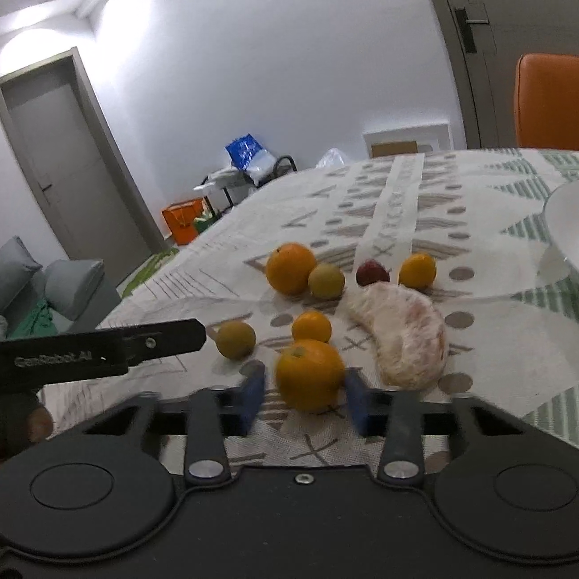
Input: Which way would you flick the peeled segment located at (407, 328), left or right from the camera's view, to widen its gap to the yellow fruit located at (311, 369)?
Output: Right
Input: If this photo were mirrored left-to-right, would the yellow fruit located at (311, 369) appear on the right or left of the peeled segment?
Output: Right
